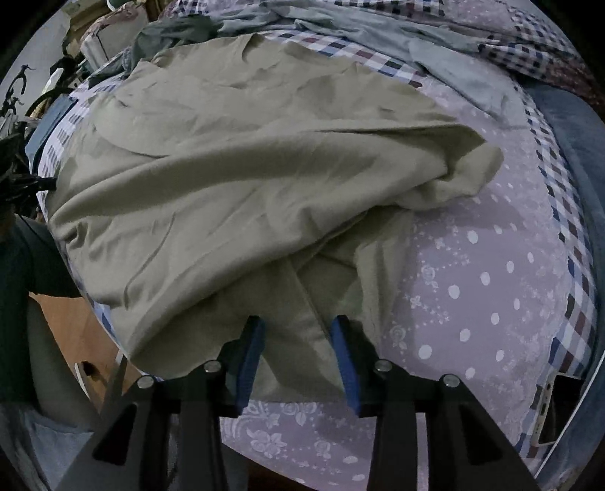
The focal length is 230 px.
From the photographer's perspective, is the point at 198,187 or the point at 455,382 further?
the point at 198,187

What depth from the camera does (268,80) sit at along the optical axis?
0.704 feet

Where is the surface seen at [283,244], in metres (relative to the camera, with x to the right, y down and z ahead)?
(-0.007, -0.008, 0.111)

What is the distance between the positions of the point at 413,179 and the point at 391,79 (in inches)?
9.01

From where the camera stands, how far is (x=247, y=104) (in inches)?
7.44

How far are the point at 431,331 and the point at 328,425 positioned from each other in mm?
83

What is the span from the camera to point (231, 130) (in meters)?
0.17

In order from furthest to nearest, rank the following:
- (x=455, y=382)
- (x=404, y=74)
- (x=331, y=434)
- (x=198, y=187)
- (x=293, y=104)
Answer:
(x=404, y=74)
(x=293, y=104)
(x=198, y=187)
(x=331, y=434)
(x=455, y=382)

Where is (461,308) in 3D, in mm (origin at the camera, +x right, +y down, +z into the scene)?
(105, 31, 122)

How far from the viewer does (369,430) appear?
0.11 meters

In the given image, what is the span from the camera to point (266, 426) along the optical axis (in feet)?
0.37

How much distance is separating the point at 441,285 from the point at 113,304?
220 millimetres

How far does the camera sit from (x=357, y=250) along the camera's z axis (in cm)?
12.3

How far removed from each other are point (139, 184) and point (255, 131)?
9.7 cm

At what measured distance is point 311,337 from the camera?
0.12m

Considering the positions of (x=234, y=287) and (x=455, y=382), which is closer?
(x=455, y=382)

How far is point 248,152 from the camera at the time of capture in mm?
123

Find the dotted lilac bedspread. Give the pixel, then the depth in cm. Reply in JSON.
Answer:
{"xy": [484, 287], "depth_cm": 12.3}

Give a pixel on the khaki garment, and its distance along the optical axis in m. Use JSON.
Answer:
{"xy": [242, 181], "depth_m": 0.133}

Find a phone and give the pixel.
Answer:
[545, 412]
